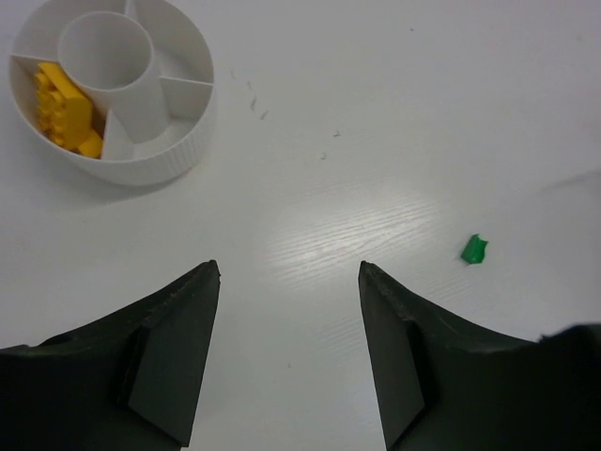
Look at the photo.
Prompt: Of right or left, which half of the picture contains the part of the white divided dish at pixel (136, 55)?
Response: Left

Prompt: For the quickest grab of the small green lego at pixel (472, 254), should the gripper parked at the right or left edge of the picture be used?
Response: Right

